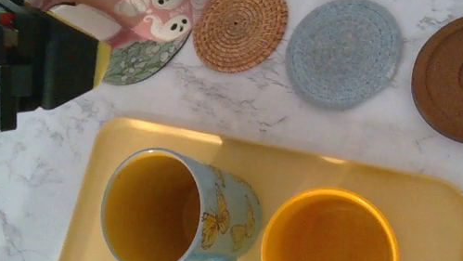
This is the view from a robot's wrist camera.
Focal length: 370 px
Input: From the camera, which is not to the left of the other, the orange mug at pixel [331, 256] or the blue butterfly mug at pixel [178, 215]?
Output: The orange mug
Input: Does a tool sliding straight from the blue butterfly mug at pixel [178, 215] to the orange mug at pixel [331, 256] move toward the image's right edge?
Output: Yes
